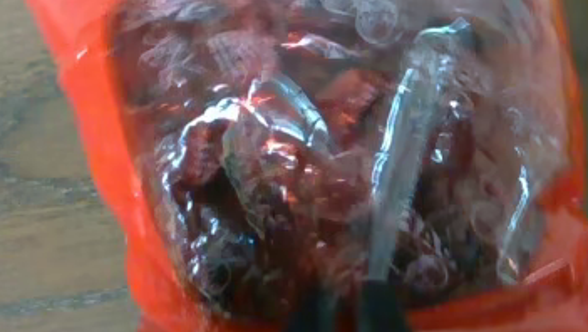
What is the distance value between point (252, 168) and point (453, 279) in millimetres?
40

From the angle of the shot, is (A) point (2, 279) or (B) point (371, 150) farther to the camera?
(A) point (2, 279)

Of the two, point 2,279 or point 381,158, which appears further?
point 2,279

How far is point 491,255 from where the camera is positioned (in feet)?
0.319

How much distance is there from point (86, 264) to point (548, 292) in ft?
0.320

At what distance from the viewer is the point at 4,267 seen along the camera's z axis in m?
0.128

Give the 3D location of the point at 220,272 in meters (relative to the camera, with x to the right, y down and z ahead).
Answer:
(-0.013, 0.018, 0.098)

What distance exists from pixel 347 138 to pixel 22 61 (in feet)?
0.295

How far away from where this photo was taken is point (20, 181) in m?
0.132

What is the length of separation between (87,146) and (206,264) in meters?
0.047

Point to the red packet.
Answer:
[309,79]

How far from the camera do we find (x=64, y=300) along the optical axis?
12.6cm

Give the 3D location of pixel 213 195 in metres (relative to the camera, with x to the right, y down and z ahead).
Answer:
(-0.014, 0.005, 0.100)

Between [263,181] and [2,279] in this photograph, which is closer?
[263,181]

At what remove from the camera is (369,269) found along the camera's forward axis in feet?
0.304

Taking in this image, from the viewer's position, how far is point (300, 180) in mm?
96

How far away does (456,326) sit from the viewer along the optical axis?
95 mm

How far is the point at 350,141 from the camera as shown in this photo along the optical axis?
0.318 feet
